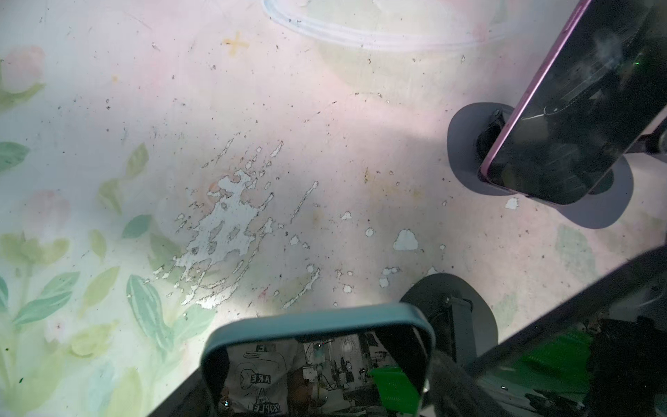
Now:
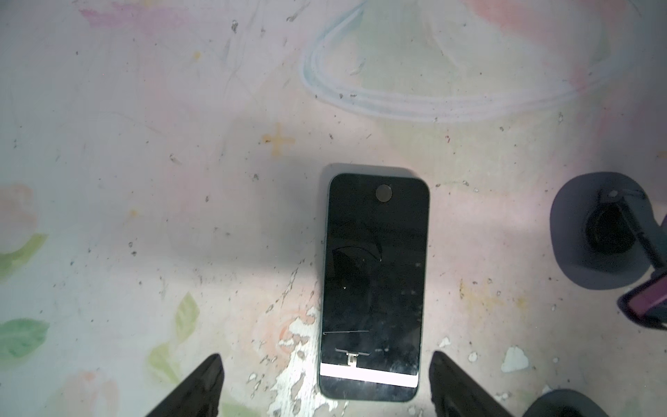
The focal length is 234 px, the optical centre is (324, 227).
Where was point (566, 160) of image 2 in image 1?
[465, 90]
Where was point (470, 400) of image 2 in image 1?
on the gripper
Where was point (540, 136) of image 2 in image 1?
[445, 69]
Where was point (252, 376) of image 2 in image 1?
[180, 216]
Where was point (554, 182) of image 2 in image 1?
[453, 105]
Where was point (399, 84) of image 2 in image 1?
[337, 18]
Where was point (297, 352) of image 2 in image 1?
[221, 203]
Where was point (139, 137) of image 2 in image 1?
[132, 27]
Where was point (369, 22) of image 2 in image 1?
out of view
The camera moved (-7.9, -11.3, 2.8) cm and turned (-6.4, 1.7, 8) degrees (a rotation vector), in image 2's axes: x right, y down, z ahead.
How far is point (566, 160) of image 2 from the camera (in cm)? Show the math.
In image 1: (465, 90)
Lens distortion: small, but non-square pixels can throw off triangulation
Depth: about 18.0 cm
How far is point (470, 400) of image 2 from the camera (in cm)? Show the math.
In image 1: it moves with the camera, so can't triangulate
Depth: about 6.8 cm
